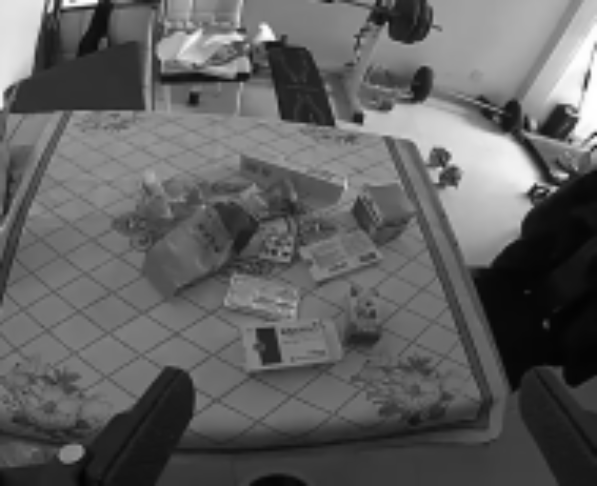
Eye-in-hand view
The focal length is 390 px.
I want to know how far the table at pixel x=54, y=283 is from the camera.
54.9 centimetres.
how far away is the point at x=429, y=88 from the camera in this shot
261.3 centimetres.
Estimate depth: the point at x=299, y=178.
76.1 centimetres.
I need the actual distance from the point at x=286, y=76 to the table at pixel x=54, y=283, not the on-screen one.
193.9 centimetres.
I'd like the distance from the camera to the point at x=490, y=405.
56.8 centimetres.
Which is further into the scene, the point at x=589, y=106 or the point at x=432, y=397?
The point at x=589, y=106.
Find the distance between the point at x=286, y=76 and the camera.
215.9 centimetres.
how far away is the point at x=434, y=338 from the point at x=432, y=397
11.1 centimetres.
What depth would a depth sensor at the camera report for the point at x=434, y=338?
63.1 centimetres.
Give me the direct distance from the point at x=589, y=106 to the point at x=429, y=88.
159.9 centimetres.
